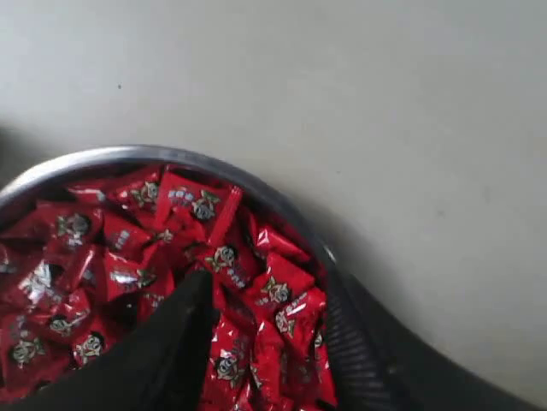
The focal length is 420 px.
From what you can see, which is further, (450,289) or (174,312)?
(450,289)

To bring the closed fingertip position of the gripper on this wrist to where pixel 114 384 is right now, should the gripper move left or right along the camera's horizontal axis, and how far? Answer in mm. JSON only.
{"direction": "left", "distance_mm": 24}

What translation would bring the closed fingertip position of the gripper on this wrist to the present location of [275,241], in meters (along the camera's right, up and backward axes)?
(0.002, 0.004, -0.096)

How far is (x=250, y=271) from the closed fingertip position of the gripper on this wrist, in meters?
0.103

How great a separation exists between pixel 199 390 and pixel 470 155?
192 millimetres

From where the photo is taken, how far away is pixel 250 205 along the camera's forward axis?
0.214 meters

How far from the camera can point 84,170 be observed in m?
0.211

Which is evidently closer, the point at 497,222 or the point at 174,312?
the point at 174,312

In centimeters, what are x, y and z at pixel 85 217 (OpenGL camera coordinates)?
(-9.5, -1.5, -21.7)

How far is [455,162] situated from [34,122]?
0.239 m

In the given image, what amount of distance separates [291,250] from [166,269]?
0.212 feet

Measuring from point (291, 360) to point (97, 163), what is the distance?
140 mm

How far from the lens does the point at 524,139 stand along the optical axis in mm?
231

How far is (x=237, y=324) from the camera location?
0.224 m

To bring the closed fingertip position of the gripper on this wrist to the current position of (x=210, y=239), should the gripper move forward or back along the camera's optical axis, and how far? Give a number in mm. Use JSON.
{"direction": "forward", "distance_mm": 82}

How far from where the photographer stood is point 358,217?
23.5cm

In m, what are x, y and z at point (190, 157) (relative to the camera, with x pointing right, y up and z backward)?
(-0.040, 0.014, -0.204)

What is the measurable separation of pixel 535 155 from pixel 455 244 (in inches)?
2.53

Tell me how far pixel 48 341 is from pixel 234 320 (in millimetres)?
99

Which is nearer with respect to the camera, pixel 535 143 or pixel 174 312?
pixel 174 312

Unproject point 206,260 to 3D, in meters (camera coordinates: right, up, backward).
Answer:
(-0.033, -0.037, -0.212)

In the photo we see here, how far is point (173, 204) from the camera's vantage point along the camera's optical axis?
19.9 cm

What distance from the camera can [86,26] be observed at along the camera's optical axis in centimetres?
24.5

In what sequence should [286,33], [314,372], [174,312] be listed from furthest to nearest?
1. [286,33]
2. [314,372]
3. [174,312]

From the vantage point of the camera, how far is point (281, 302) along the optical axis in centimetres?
21.7

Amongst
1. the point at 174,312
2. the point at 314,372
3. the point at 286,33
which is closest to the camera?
the point at 174,312

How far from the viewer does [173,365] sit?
0.246 ft
